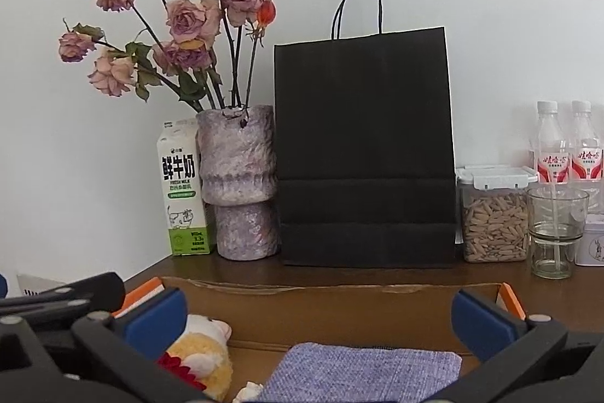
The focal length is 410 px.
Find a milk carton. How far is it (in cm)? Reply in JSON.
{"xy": [187, 220], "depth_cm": 66.3}
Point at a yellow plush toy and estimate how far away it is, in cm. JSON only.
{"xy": [203, 349], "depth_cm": 27.1}
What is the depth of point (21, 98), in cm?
86.5
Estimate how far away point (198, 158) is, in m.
0.653
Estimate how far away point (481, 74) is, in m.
0.580
